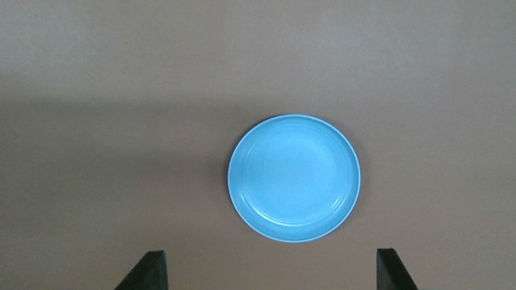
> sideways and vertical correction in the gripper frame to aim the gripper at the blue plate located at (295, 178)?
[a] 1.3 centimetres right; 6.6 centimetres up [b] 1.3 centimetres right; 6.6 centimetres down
[b] 1.3 centimetres right; 6.6 centimetres down
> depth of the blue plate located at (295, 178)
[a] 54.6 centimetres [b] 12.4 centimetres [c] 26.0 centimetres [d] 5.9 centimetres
[a] 54.6 centimetres
